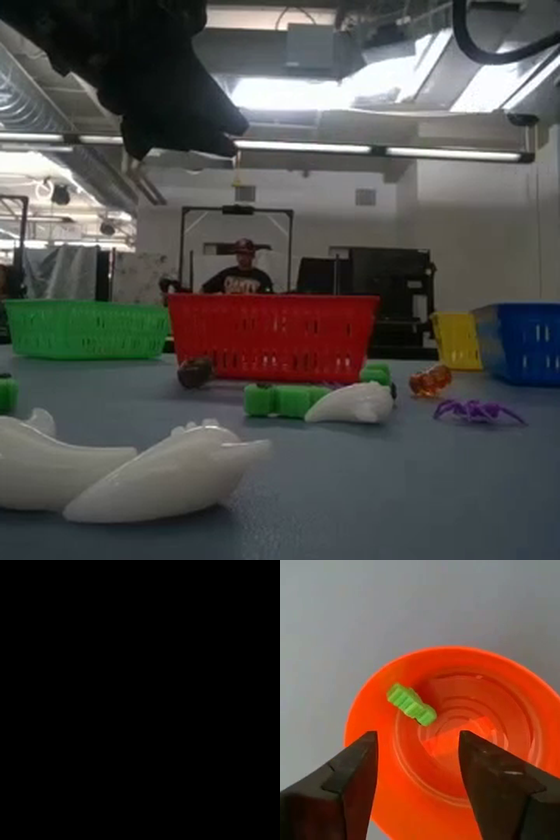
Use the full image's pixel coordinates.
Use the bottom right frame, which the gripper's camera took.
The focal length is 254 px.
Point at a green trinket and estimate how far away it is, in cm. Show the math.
Position in the image: (411, 705)
Opposite edges: (404, 714), (419, 696)
Size in pixels = √((419 - 404)² + (714 - 696)²) = 23 px
Physical size ≈ 1.4 cm
Distance = focal length · physical size / size in pixels = 254 · 1.4 / 23 = 15.5 cm
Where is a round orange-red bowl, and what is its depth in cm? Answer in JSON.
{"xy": [441, 757], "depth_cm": 17.0}
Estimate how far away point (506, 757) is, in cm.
7.5
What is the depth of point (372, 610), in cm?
16.8
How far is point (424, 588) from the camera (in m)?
0.152
